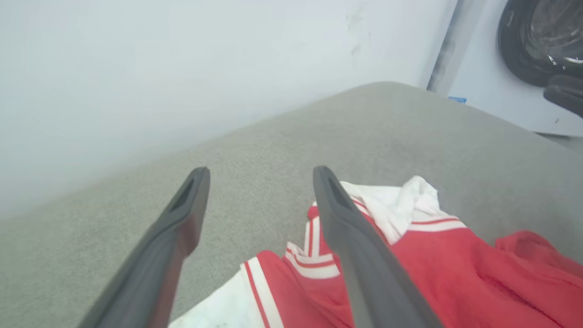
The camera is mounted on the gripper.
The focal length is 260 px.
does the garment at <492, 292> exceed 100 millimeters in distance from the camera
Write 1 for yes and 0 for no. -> 1
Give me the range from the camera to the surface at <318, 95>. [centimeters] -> The depth is 77.2 centimeters.
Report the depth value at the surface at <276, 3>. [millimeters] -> Close to 546 millimeters.
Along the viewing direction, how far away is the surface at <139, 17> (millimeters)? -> 408 millimeters from the camera.
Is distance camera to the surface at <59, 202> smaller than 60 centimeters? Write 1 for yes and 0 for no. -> 1
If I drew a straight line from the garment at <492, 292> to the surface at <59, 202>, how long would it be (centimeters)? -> About 48.1 centimeters, straight-line.
